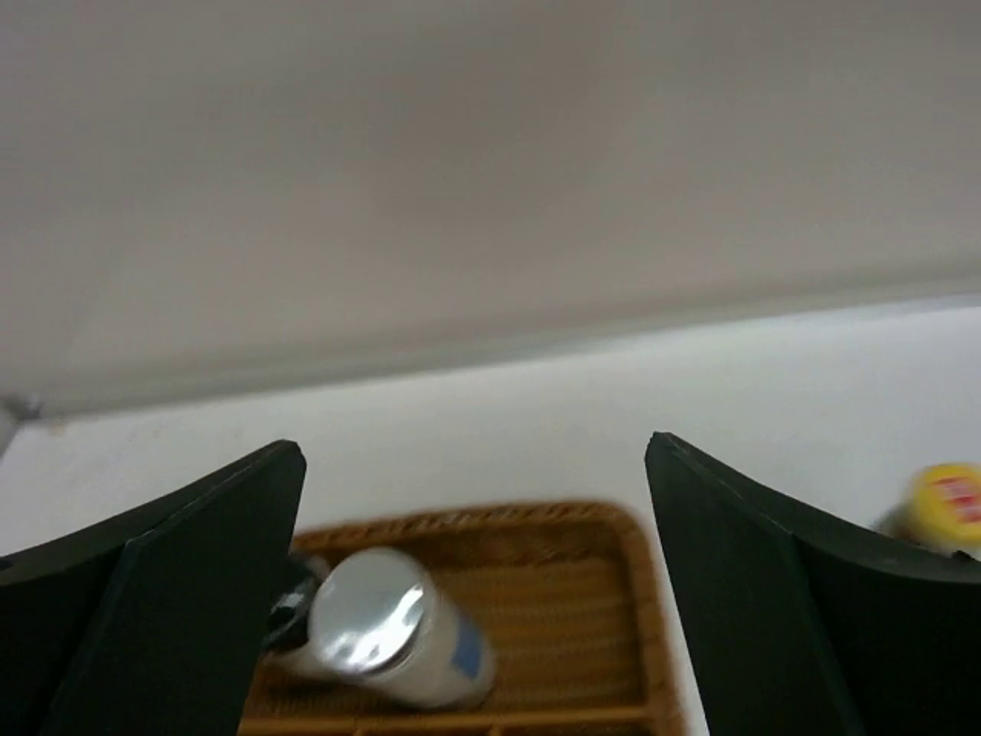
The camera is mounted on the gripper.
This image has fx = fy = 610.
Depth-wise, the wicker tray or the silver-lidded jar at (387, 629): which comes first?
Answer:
silver-lidded jar
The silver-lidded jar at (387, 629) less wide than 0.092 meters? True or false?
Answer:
true
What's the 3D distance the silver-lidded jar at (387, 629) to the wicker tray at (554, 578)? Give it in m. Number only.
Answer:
0.170
